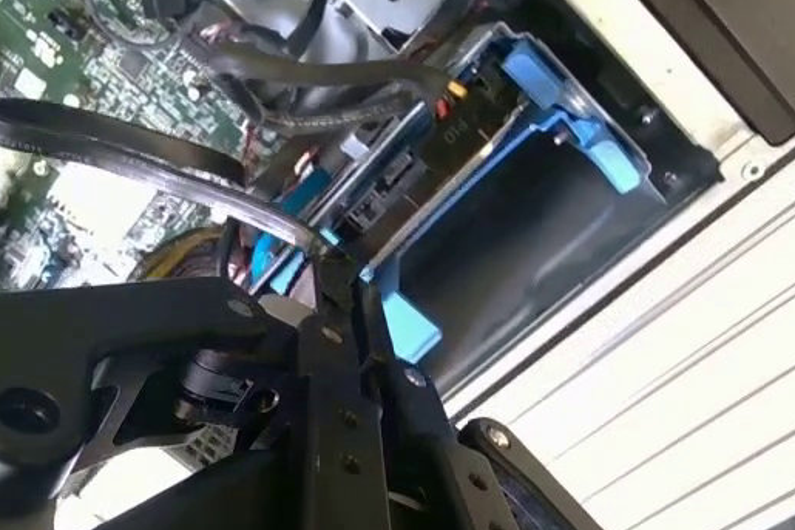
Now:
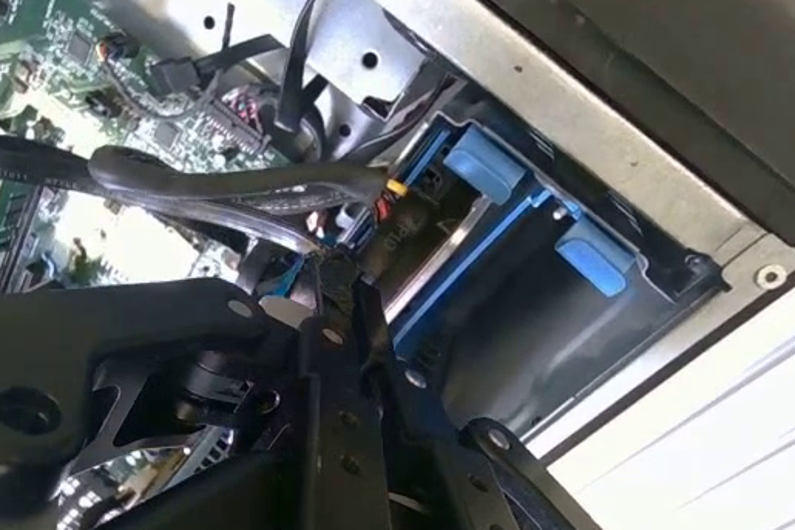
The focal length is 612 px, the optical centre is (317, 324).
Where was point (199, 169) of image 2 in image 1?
[167, 105]
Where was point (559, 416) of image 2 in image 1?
[572, 297]
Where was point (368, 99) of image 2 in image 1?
[386, 30]
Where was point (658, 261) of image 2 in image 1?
[661, 164]
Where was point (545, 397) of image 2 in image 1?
[541, 296]
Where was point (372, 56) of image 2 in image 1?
out of view
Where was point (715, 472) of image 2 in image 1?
[607, 409]
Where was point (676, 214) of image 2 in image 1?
[694, 115]
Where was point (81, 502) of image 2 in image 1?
out of view
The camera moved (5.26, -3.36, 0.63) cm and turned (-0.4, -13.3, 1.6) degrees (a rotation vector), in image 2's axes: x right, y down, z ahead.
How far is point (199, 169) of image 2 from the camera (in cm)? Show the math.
In image 1: (167, 105)
Lens distortion: small
Without the rotation = (167, 105) rotated by (0.4, 13.3, -1.6) degrees = (306, 109)
Disparity in x = 306 − 199 = 107 px
Pixels from centre = 306 − 317 = -11 px
Depth = (focal length × move right − pixels from centre × move ahead) ÷ disparity = (612 × 5.26 − (-11) × 0.63) ÷ 107 = (3219.12 − (-6.93)) ÷ 107 = 3226.05 ÷ 107 = 30.2 cm
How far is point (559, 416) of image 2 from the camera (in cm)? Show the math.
In image 1: (572, 297)
Lens distortion: small
Without the rotation = (572, 297) rotated by (0.4, 13.3, -1.6) degrees = (759, 278)
Disparity in x = 759 − 559 = 200 px
Pixels from centre = 759 − 317 = 442 px
Depth = (focal length × move right − pixels from centre × move ahead) ÷ disparity = (612 × 5.26 − 442 × 0.63) ÷ 200 = (3219.12 − 278.46) ÷ 200 = 2940.66 ÷ 200 = 14.7 cm
